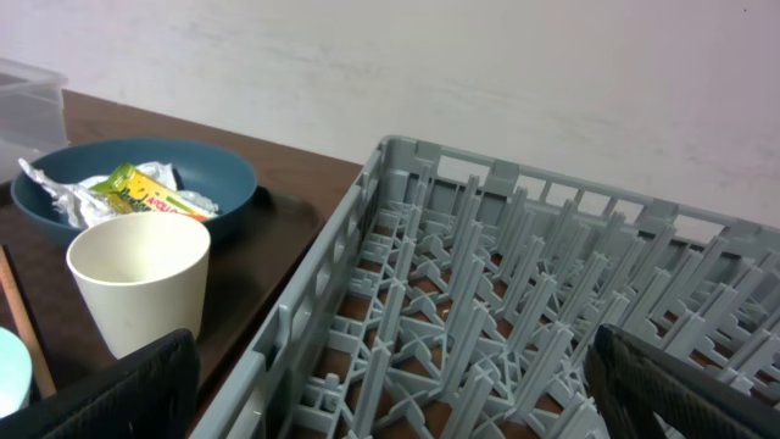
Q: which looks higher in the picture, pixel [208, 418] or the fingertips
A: The fingertips are higher in the picture.
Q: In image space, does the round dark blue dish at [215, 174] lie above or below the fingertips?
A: The round dark blue dish at [215, 174] appears above the fingertips in the picture.
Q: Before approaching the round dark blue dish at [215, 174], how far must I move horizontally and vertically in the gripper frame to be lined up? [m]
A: It's 0.202 m to the left and 0.075 m down in the gripper's frame.
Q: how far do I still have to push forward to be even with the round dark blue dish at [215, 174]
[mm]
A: Around 366 mm forward.
